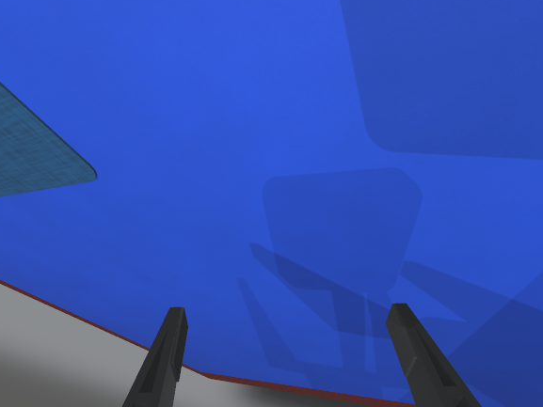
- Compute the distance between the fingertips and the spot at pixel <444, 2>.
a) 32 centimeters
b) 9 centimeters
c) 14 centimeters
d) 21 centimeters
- b
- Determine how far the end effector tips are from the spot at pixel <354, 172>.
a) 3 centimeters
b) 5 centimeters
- b
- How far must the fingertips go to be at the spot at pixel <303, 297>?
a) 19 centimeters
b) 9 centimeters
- b
